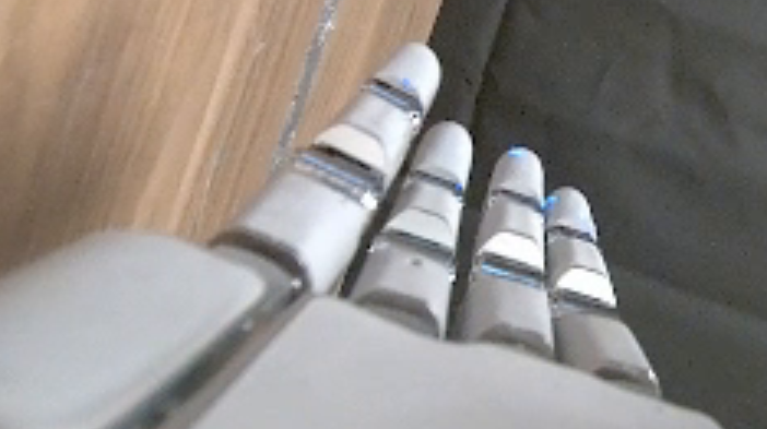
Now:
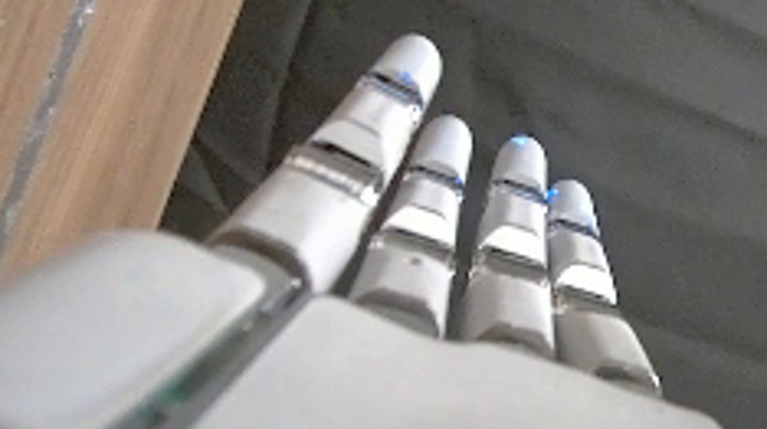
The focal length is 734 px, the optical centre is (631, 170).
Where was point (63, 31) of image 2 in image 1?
[307, 49]
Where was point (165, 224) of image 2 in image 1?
hidden
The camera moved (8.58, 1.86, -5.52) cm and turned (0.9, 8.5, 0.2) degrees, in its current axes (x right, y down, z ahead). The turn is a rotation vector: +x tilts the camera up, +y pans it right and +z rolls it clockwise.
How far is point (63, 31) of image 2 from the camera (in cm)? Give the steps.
Match in image 1: (307, 49)
Lens distortion: small, but non-square pixels can throw off triangulation
Depth ≈ 36.3 cm
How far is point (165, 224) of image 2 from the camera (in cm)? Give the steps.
Match in image 1: hidden, so can't triangulate
Depth ≈ 62.0 cm
